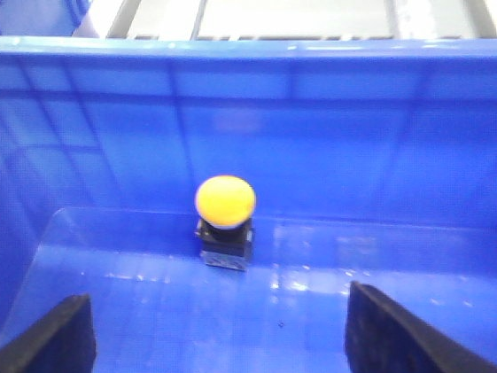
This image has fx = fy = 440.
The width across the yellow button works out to 39 millimeters.
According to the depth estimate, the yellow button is 284 millimeters from the camera.
